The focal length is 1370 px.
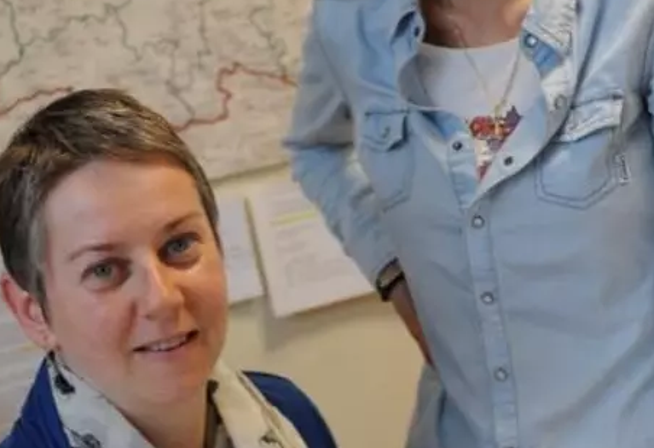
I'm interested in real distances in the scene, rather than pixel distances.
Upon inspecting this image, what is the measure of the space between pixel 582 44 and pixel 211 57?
782 millimetres

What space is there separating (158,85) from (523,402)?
2.59 feet

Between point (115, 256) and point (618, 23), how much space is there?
1.61 feet

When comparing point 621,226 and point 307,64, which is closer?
point 621,226

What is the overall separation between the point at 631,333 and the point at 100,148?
0.52 m

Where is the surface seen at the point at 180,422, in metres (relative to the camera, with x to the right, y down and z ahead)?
(-0.13, 0.18, 1.24)

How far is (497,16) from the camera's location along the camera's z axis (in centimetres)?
132

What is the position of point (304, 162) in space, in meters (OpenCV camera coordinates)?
(-0.03, -0.07, 1.61)

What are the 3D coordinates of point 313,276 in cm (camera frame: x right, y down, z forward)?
(-2, 8, 201)

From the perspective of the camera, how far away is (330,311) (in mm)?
2039

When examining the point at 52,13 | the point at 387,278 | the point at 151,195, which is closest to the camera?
the point at 151,195

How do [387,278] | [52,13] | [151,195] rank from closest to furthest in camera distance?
[151,195] < [387,278] < [52,13]

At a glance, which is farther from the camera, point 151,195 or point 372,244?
point 372,244

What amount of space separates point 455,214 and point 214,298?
25 centimetres

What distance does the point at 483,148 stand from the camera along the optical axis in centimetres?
129

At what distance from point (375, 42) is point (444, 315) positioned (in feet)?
0.94

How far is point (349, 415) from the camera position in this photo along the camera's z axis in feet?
6.82

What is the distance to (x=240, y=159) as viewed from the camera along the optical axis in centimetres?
194

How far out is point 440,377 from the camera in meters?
1.44

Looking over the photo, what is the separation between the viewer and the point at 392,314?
2.09 meters

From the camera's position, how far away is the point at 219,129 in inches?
76.0

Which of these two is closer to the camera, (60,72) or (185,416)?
(185,416)

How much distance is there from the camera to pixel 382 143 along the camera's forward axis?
1367 millimetres
